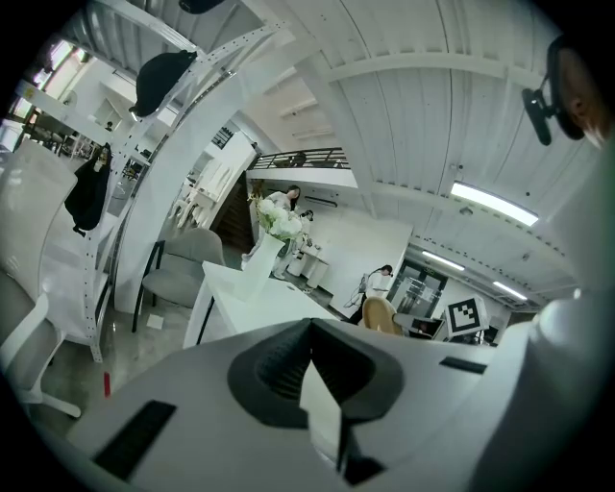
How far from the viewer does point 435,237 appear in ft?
9.581

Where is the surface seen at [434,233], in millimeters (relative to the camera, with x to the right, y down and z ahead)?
(3016, -308, 2800)

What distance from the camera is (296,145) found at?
4.963 m

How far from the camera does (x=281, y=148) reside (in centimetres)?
515.6

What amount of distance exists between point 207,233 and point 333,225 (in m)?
3.485

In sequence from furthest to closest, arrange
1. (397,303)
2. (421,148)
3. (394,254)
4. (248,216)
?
(248,216), (394,254), (397,303), (421,148)

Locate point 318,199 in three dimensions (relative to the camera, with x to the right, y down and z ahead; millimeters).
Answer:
(326, -1430, 4317)

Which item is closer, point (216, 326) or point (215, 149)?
point (216, 326)

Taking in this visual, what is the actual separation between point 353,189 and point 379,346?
328.8cm

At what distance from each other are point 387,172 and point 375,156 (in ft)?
1.286

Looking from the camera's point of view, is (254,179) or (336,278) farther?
(254,179)

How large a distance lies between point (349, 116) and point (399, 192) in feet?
5.124

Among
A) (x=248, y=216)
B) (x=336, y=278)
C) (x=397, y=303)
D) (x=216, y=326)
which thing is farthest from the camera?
(x=248, y=216)

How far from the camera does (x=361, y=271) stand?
11.039ft

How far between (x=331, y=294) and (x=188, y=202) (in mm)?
3922

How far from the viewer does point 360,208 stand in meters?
3.828

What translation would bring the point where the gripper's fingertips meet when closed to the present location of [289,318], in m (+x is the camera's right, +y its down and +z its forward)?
(-0.074, 0.213, 0.386)

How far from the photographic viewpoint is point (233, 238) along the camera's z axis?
346.6cm

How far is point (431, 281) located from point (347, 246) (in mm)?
3005

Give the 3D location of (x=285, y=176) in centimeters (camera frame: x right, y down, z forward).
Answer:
(-69.7, -220.9, 430.7)

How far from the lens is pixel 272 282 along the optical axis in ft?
2.586

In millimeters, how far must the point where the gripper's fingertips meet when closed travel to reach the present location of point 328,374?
47

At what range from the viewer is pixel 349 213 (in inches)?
156.75

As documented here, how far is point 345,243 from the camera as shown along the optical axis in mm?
3781

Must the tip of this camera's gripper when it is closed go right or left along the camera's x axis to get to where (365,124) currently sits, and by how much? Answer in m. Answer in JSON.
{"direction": "right", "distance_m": 0.777}

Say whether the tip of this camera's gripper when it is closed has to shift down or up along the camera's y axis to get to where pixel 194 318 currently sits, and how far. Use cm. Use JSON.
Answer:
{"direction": "down", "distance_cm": 28.8}

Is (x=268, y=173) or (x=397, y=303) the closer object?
(x=397, y=303)
